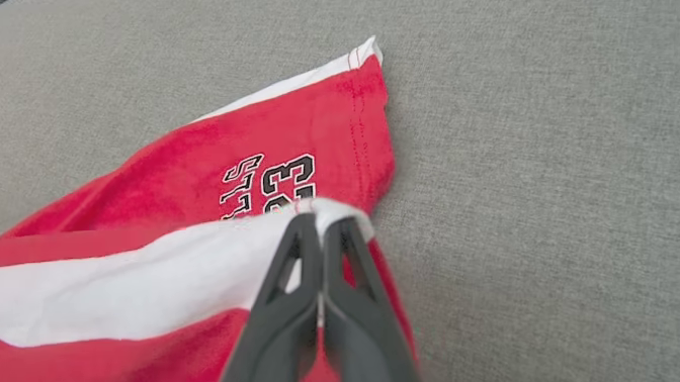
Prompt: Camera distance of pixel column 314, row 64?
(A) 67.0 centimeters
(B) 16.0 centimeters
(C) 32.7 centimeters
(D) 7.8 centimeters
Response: (C) 32.7 centimeters

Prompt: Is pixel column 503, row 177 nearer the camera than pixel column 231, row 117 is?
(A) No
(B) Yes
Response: (B) Yes

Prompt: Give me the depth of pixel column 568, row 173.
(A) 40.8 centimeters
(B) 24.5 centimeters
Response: (B) 24.5 centimeters

